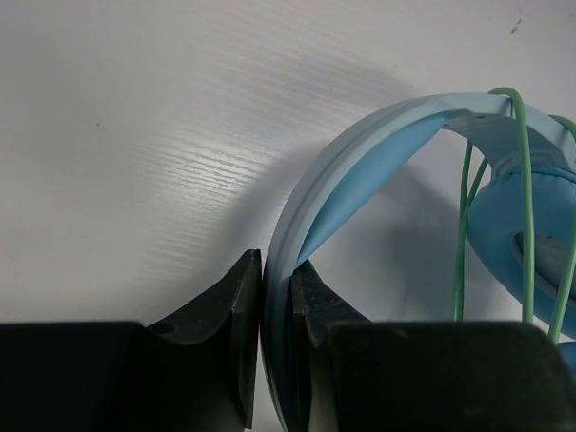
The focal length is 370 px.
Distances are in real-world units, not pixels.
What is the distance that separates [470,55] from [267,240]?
0.20 meters

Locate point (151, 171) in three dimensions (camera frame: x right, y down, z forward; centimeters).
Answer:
(-6.3, -2.0, 17.3)

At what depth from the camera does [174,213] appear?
176mm

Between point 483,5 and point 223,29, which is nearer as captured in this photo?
point 223,29

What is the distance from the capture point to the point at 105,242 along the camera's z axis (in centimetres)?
16.3

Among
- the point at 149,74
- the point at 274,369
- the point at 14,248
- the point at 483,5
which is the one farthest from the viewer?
the point at 483,5

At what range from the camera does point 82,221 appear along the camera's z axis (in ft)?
0.53

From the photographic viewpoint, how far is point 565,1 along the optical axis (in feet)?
1.04

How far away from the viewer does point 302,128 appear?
0.677ft

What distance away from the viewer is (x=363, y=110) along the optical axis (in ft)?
0.73

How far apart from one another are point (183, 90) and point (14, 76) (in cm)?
6.8

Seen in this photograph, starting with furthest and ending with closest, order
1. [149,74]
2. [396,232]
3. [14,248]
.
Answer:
1. [396,232]
2. [149,74]
3. [14,248]

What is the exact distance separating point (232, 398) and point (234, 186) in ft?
0.41

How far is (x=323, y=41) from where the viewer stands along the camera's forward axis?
21.7 centimetres

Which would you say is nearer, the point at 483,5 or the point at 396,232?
the point at 396,232

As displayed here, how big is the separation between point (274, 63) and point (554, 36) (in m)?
0.26

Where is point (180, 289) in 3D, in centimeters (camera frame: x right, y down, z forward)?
(-5.0, 3.4, 17.4)

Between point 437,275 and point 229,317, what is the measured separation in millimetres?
190

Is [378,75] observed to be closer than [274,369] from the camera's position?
No

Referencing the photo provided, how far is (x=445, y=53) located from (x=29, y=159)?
0.836 ft

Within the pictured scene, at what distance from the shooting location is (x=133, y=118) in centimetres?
17.2

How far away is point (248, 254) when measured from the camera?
0.456ft

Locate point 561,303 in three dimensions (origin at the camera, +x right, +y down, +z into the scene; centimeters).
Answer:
(12.5, 4.0, 16.7)
